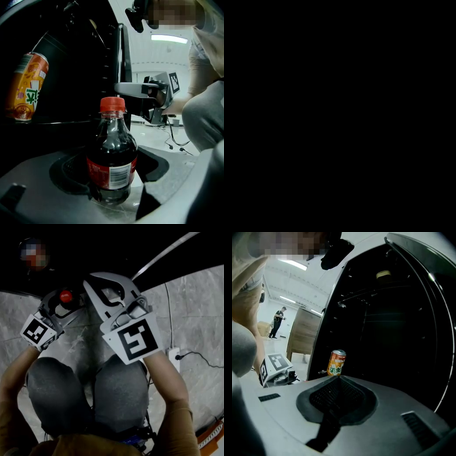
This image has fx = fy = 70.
### camera-to-point (366, 313) minus camera-to-orange drink can near (337, 362)? Use centimeters. Just the number.
20.2

### camera-to-point (312, 328) minus camera-to-point (311, 357)? Use centimeters. Just the number.
57.4

### camera-to-point (296, 306) minus camera-to-point (298, 319)? Use centimeters. Just the number.
307.3

### Guess how far point (292, 311) is from the lens. Use centimeters. Just the number.
364.1

### Can you tell how far point (288, 323) is from the camera? Use centimeters. Just the number.
356.2

